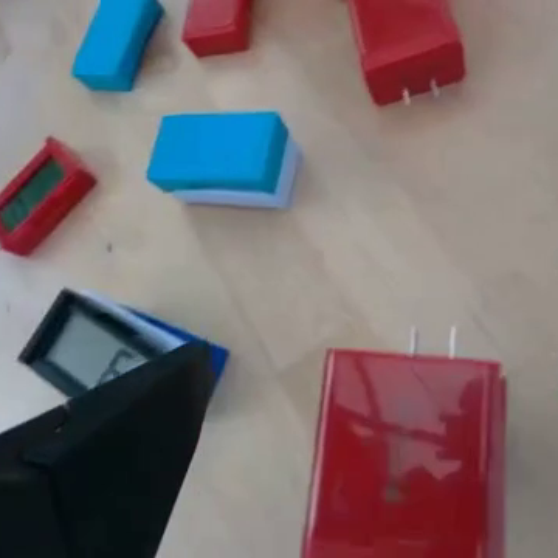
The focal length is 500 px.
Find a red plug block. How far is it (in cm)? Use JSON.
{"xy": [408, 44], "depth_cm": 22.0}
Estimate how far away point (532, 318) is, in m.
0.198
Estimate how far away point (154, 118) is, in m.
0.286
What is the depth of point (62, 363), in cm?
19.9
